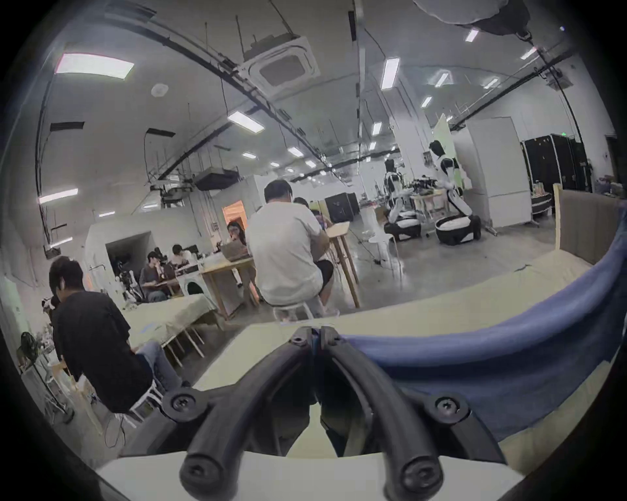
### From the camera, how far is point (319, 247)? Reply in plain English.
Point (319, 247) is at a depth of 48 in.

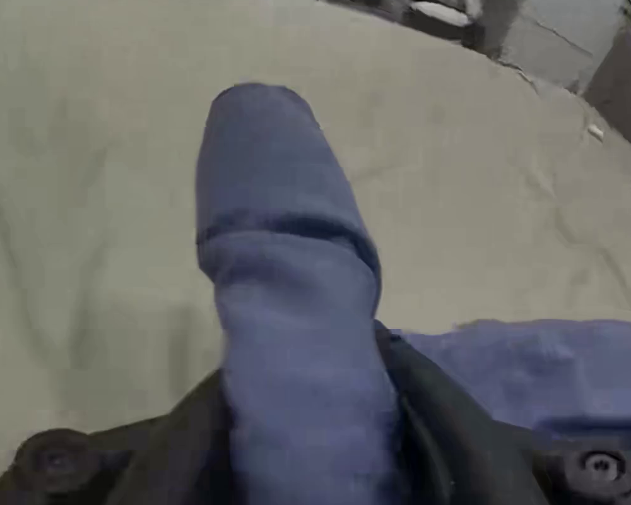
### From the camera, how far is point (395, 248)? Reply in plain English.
Point (395, 248) is at a depth of 12 in.

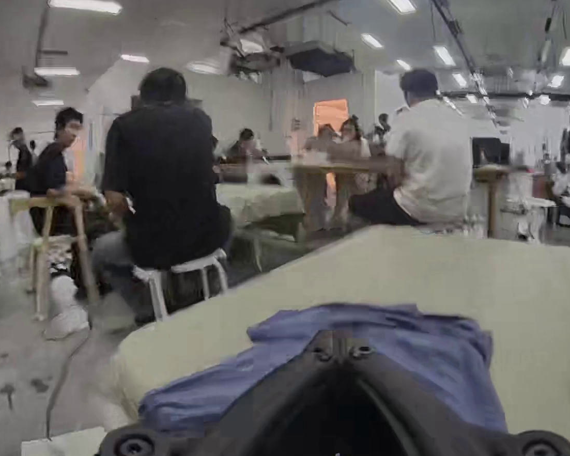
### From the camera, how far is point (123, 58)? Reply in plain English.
Point (123, 58) is at a depth of 223 in.

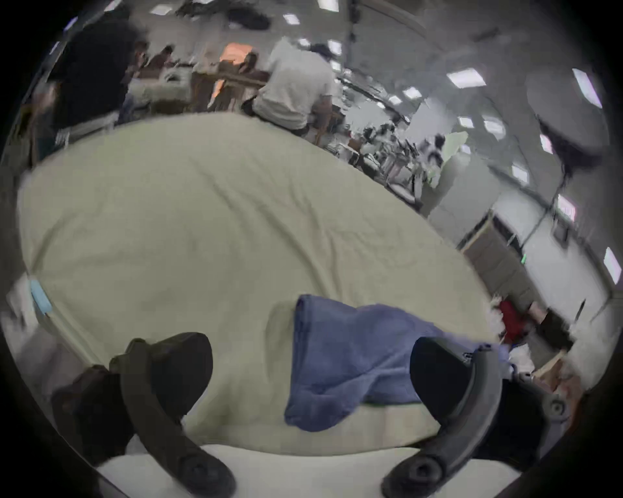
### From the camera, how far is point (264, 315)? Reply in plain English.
Point (264, 315) is at a depth of 7 in.

